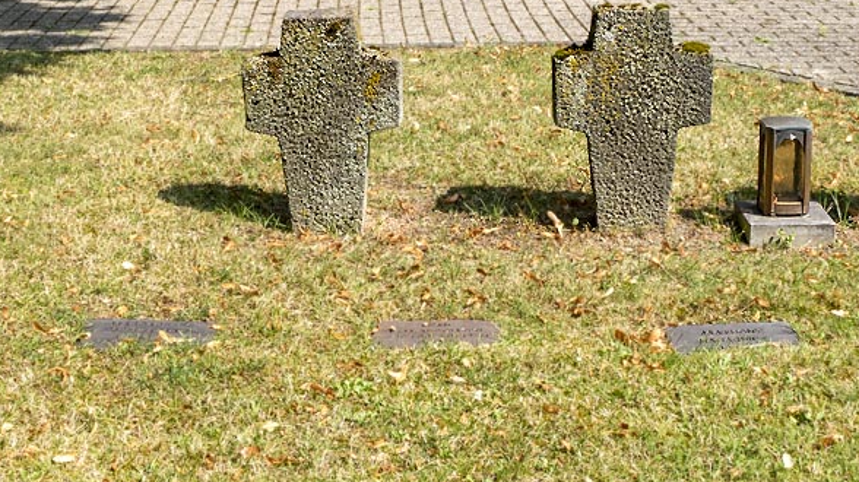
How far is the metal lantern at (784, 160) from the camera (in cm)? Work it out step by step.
Edges: (785, 116), (783, 216)
Actual span: about 37.8 cm
Span in pixels = sqrt((785 - 783)^2 + (216 - 116)^2) = 100 px
Focal length: about 1490 px
Depth = focal length * actual span / span in pixels = 1490 * 37.8 / 100 = 563.2 cm
